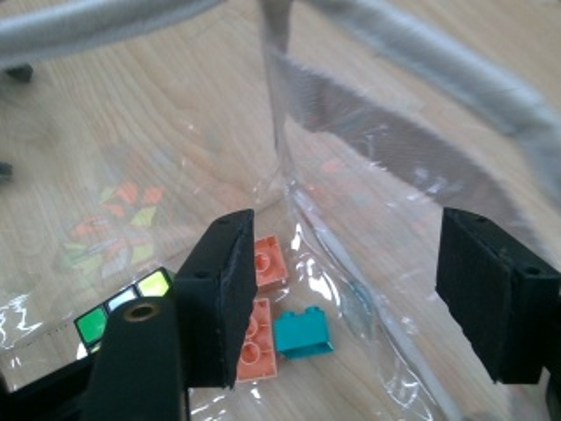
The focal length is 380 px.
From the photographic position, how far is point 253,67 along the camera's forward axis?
33.7 centimetres

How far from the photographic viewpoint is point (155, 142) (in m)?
0.318

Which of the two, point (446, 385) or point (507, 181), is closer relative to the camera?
point (446, 385)

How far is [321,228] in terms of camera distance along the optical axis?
279 mm

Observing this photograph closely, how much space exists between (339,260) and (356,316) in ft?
0.133

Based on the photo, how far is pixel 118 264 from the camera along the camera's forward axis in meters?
0.285

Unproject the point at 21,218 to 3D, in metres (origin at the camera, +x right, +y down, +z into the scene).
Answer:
(-0.195, 0.006, 0.305)

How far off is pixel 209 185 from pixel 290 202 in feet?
0.212

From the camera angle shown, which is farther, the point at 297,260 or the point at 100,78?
the point at 100,78

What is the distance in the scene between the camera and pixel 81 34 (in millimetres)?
92

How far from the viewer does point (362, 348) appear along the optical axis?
0.249m

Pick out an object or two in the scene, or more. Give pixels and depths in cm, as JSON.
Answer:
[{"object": "teal brick", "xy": [304, 335], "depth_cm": 22.3}]

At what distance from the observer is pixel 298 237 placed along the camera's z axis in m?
0.279

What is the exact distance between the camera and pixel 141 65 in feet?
1.139

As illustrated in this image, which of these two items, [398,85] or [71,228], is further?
[398,85]

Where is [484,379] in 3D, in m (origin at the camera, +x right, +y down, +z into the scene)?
(0.133, 0.110, 0.235)

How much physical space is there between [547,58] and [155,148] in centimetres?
34.7

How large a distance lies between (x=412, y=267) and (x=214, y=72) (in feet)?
0.763
